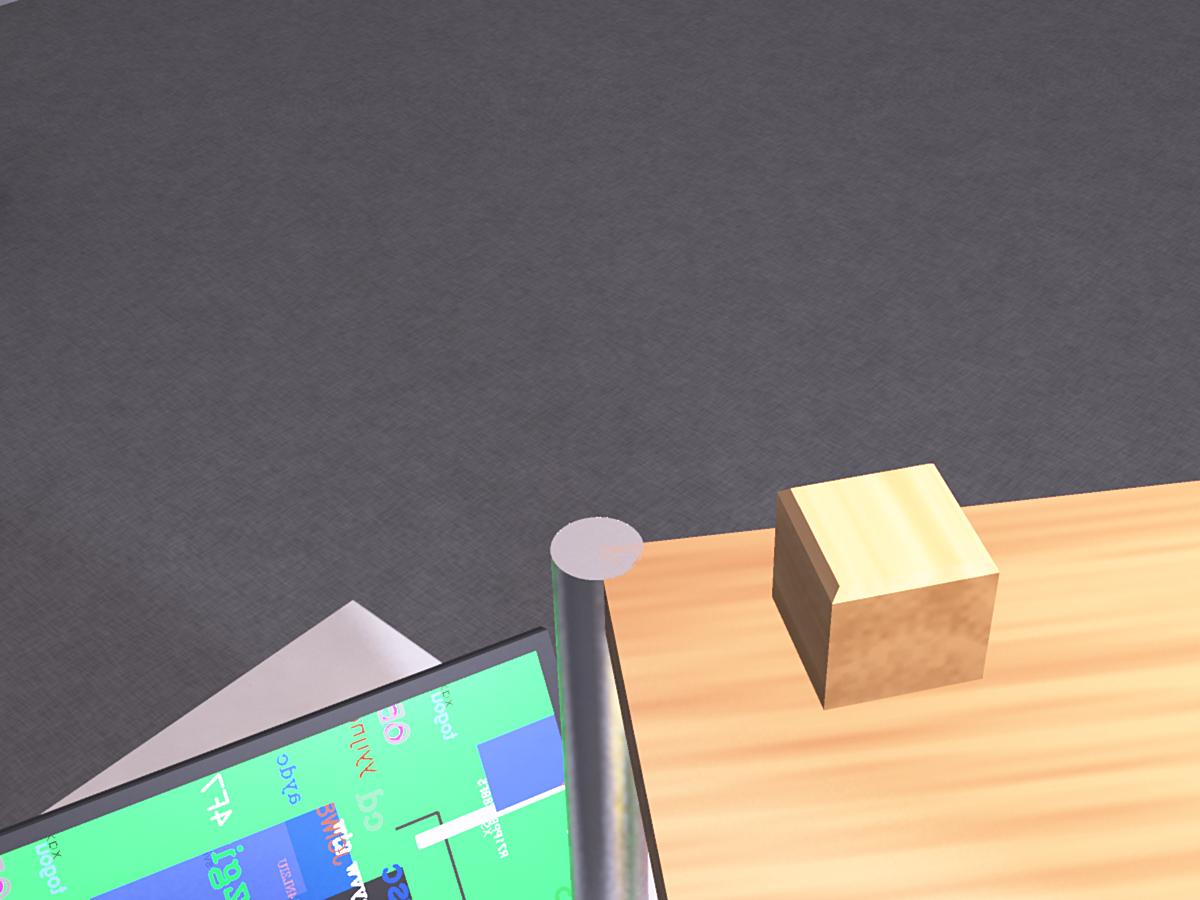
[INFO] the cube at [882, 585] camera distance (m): 0.2
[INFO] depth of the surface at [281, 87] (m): 3.1
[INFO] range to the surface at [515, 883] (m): 0.9
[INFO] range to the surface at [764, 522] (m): 2.2
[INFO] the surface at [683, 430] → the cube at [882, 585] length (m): 2.1
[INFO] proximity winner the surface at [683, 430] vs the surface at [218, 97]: surface at [683, 430]
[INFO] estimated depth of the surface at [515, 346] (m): 2.5
